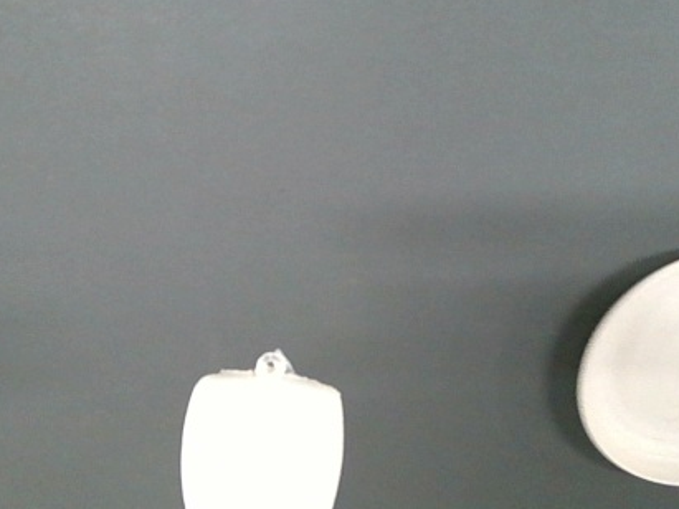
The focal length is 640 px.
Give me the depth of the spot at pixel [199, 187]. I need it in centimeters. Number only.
45.9
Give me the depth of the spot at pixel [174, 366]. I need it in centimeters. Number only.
50.1
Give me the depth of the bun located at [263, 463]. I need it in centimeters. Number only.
12.3
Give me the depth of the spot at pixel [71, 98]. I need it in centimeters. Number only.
44.1
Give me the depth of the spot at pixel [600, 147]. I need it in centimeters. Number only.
45.3
